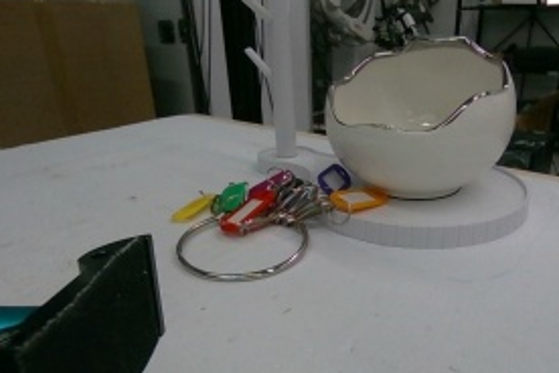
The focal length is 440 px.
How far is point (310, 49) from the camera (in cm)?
285.4
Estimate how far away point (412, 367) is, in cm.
18.2
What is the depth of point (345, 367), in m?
0.183
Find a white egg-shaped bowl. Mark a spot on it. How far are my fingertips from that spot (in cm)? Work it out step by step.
Where the fingertips would meet: pixel (352, 260), depth ≈ 11.2 cm
White egg-shaped bowl: pixel (420, 106), depth ≈ 36.4 cm
Forward = object depth - fingertip depth = 36.4 - 11.2 = 25.2 cm
Right of the fingertips ≈ 7.6 cm
Down from the fingertips ≈ -11.3 cm
Total distance = sqrt(forward^2 + right^2 + down^2) = sqrt(25.2^2 + 7.6^2 + (-11.3)^2) = 28.6 cm
